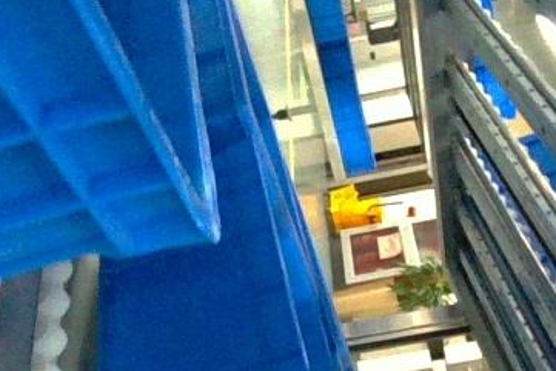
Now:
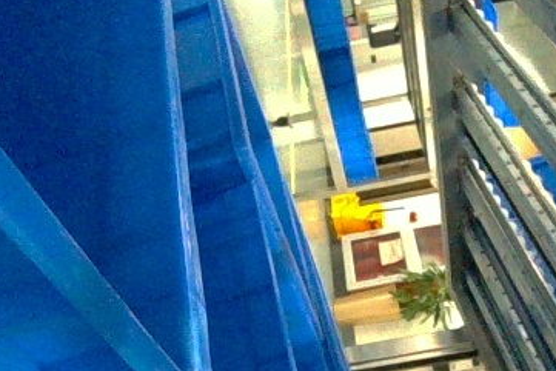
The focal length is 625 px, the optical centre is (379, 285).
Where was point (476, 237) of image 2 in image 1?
[468, 214]
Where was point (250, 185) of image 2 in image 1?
[250, 141]
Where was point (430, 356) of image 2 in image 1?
[424, 331]
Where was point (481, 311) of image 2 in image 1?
[474, 288]
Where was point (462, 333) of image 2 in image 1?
[456, 309]
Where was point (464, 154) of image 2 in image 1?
[456, 132]
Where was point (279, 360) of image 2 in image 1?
[277, 289]
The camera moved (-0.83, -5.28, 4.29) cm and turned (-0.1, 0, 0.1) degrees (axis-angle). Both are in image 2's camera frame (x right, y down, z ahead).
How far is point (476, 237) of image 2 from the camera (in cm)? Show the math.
Same point in image 1: (468, 214)
Lens distortion: small
With the camera's turn undone = (468, 214) rotated by (0.1, 0, -0.1) degrees = (468, 213)
Shift in y = 213 − 237 = -24 px
Pixels from centre = 213 − 285 = -72 px
Depth = (focal length × move down − pixels from centre × move ahead) / shift = (625 × (-5.28) − (-72) × 4.29) / (-24) = (-3300 − (-308.88)) / (-24) = -2991.12 / (-24) = 124.6 cm
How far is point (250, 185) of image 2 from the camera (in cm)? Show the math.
Same point in image 1: (250, 141)
Lens distortion: small
With the camera's turn undone = (250, 141) rotated by (0.1, 0, -0.1) degrees = (250, 140)
Shift in y = 140 − 185 = -45 px
Pixels from centre = 140 − 285 = -145 px
Depth = (focal length × move down − pixels from centre × move ahead) / shift = (625 × (-5.28) − (-145) × 4.29) / (-45) = (-3300 − (-622.05)) / (-45) = -2677.95 / (-45) = 59.5 cm
